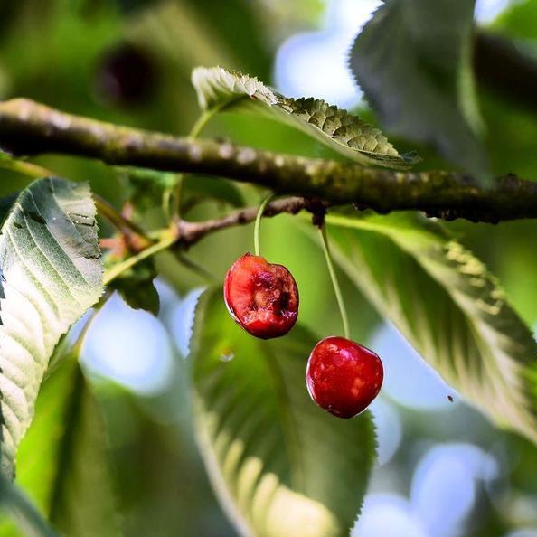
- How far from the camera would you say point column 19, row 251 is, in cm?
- About 31.5 cm.
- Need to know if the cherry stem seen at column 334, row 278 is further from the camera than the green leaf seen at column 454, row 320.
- no
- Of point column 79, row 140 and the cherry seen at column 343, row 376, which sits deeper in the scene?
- That's the cherry seen at column 343, row 376.
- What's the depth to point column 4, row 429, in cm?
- It's about 29.5 cm away.
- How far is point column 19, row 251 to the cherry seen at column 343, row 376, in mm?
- They're about 81 mm apart.
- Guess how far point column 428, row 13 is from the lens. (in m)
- It's 0.263 m away.
